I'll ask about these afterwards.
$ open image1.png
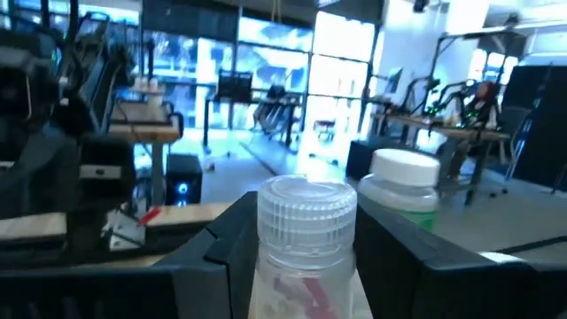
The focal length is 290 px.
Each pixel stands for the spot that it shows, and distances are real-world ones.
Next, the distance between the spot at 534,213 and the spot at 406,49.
256 cm
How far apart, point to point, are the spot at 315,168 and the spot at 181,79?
244 cm
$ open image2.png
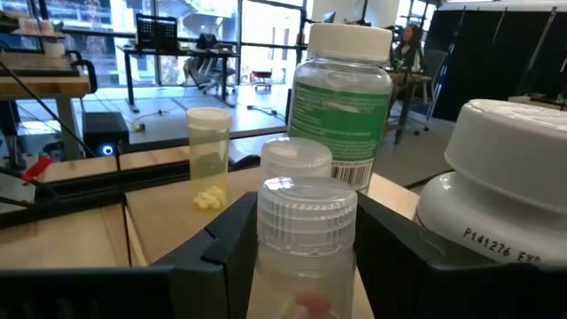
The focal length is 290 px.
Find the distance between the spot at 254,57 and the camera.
478 cm
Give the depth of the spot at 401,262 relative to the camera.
7 cm
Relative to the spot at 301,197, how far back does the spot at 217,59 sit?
433 cm
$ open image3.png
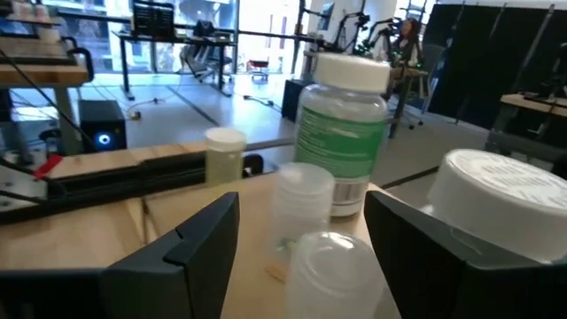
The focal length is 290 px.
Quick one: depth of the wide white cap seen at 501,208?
9 cm
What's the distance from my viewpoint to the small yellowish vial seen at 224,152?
18 cm
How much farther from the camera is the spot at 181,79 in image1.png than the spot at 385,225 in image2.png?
424 cm
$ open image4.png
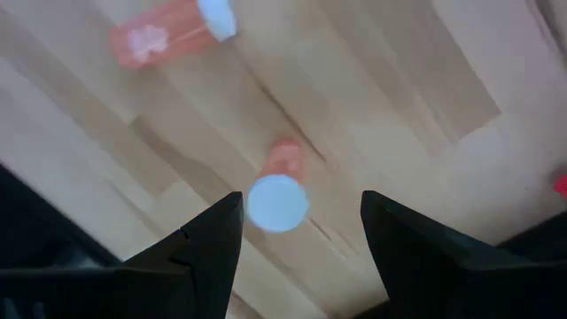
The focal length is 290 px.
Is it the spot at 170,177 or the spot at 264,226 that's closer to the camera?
the spot at 264,226
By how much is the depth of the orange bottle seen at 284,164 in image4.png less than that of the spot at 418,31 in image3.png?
291 cm
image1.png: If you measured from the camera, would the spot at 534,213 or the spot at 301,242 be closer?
the spot at 301,242
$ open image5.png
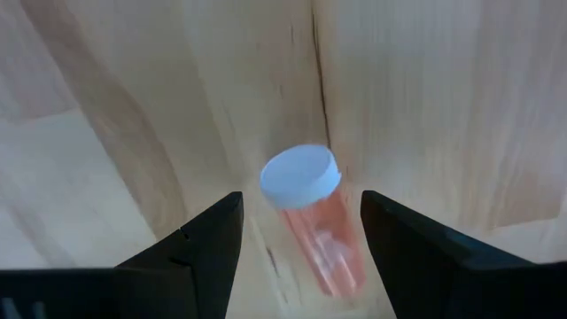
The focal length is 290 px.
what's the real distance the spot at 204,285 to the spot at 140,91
7 cm
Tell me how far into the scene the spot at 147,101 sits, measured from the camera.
10 cm
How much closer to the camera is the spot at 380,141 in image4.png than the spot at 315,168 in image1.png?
353 cm
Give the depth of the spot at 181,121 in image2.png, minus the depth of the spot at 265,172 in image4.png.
320 cm
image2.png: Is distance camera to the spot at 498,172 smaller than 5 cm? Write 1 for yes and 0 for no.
0
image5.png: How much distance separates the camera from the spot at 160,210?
12 cm
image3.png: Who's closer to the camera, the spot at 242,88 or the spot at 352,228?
the spot at 352,228
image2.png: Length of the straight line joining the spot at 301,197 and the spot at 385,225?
3 cm
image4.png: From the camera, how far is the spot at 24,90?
18 cm
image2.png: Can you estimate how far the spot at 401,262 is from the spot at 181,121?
351 cm
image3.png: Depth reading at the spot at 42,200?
38 cm
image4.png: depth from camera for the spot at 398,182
18 cm
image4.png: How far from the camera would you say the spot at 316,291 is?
22 cm
